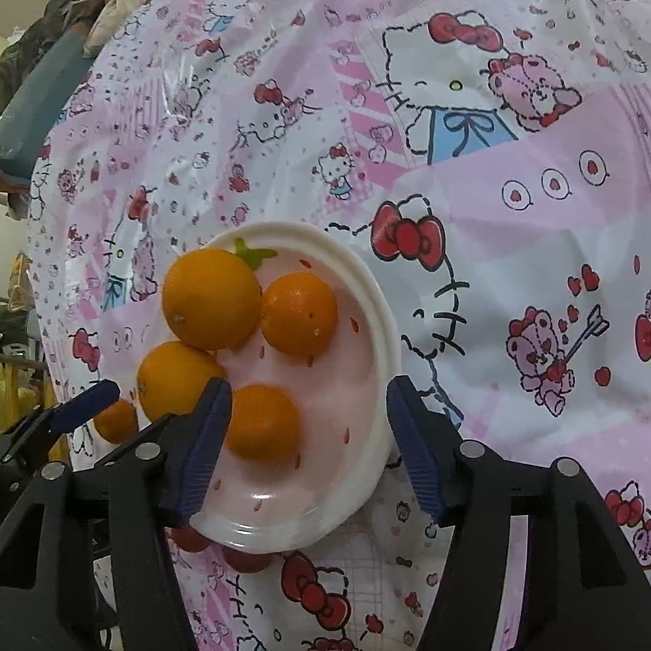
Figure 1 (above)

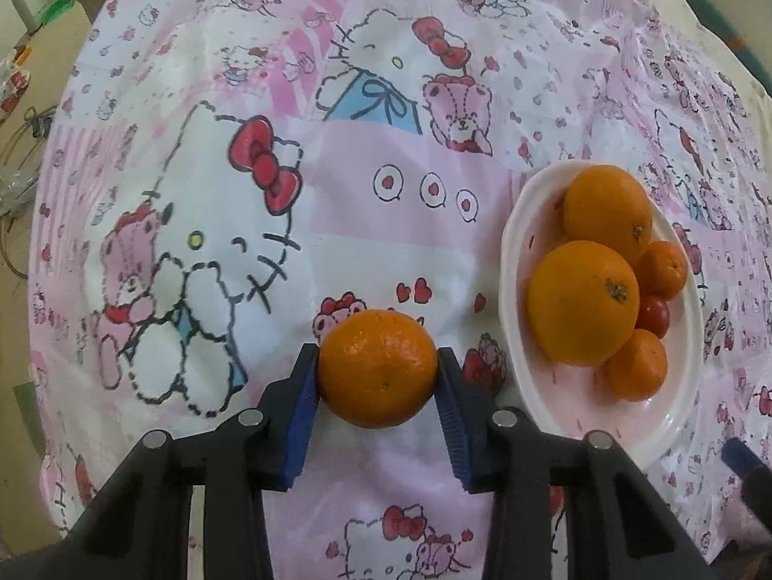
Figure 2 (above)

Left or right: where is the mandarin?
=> right
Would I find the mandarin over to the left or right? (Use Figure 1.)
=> left
